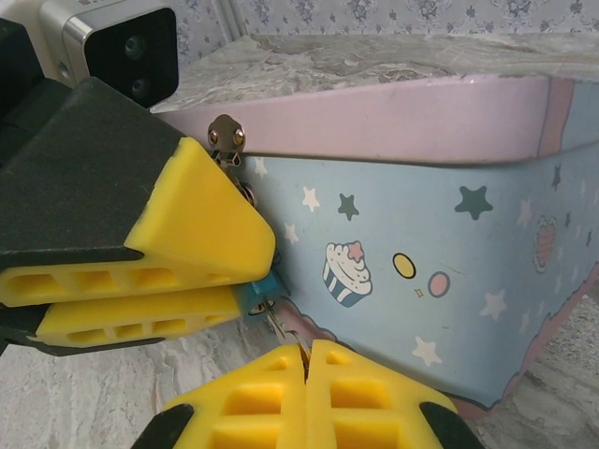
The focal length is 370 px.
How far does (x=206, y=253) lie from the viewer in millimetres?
86

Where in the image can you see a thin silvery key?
[277,323]

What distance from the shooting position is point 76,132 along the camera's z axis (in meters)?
0.08

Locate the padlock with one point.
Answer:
[260,292]

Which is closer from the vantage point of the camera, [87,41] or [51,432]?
[87,41]

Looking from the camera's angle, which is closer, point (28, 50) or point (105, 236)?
point (105, 236)

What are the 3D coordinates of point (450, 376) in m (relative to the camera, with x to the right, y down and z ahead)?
(0.035, 0.036, 0.086)

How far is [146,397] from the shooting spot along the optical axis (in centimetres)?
19.9

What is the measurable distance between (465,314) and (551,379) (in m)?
0.12

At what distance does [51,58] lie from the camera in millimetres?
115

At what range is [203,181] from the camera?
0.09 meters

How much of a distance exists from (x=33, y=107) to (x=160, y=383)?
0.17 m

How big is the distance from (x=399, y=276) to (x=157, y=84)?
0.385ft

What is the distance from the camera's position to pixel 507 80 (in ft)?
0.20

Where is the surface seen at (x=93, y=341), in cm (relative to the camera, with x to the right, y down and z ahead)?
(-6.4, 3.6, 11.2)

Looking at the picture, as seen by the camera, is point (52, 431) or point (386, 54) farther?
point (386, 54)

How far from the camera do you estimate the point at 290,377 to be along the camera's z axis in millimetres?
74

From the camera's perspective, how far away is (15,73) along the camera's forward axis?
0.09 metres

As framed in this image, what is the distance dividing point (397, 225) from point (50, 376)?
247 mm

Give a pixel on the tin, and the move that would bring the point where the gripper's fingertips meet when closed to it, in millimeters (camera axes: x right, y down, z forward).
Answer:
(421,243), offset (26, -31, -12)
